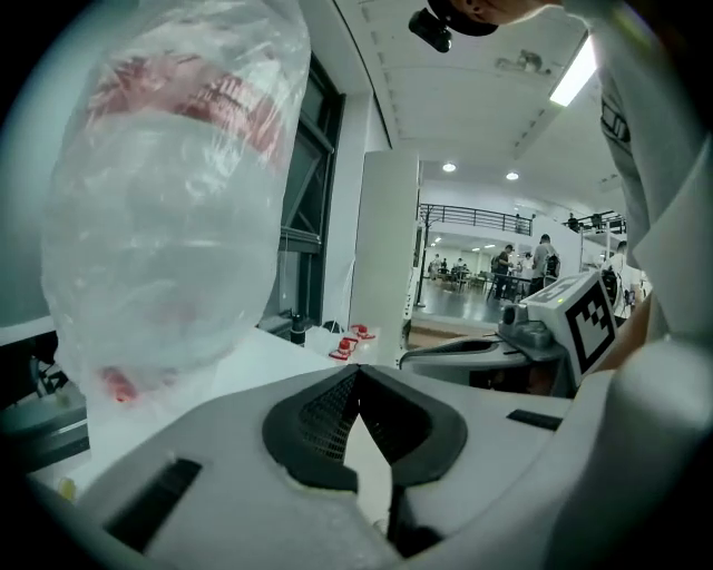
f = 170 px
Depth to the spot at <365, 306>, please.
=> 128.6 centimetres
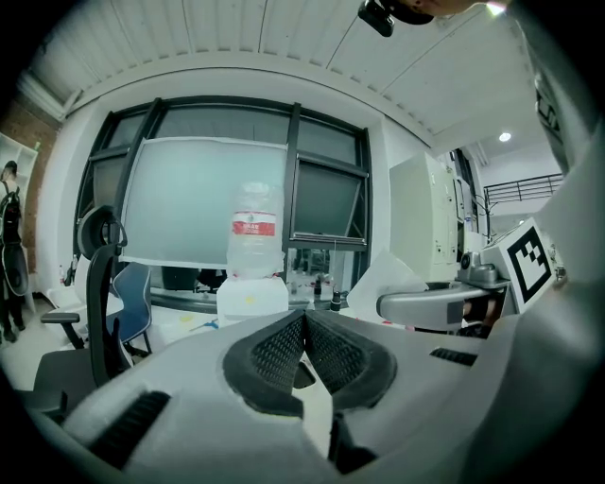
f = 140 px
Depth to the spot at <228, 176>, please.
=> 114.8 centimetres
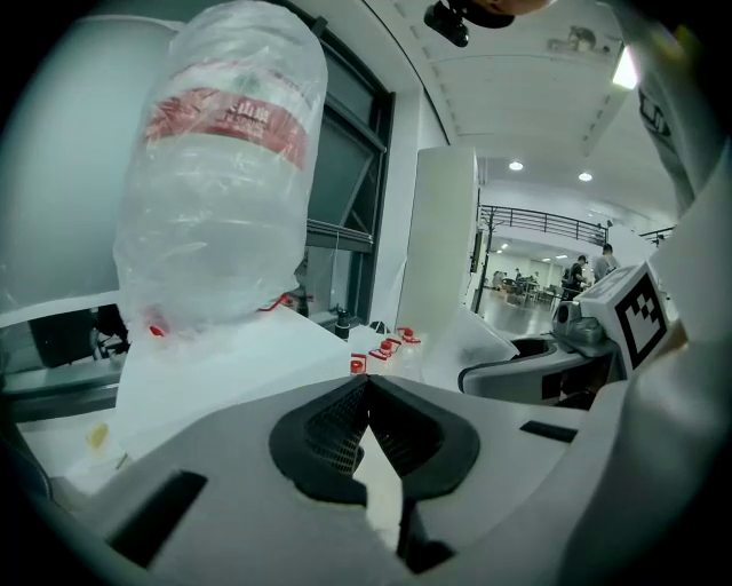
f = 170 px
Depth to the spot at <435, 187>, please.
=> 104.9 centimetres
